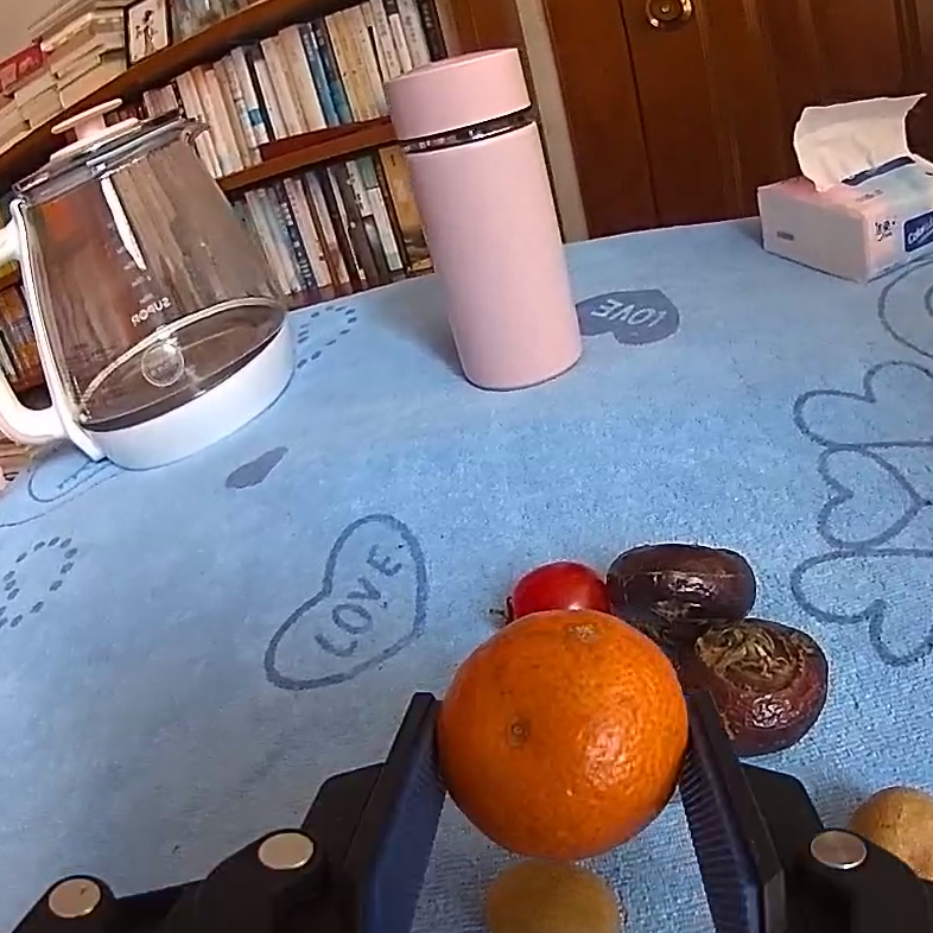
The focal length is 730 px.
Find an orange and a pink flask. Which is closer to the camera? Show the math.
Orange: at (565, 718), depth: about 10.1 cm
Pink flask: at (459, 113), depth: about 27.8 cm
Depths: 10.1 < 27.8
Closer to the camera: orange
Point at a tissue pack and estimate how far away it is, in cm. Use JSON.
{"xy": [868, 204], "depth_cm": 37.3}
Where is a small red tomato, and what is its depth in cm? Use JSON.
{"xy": [565, 584], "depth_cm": 21.0}
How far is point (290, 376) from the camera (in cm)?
42.4
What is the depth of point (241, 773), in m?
0.199
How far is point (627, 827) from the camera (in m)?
0.104
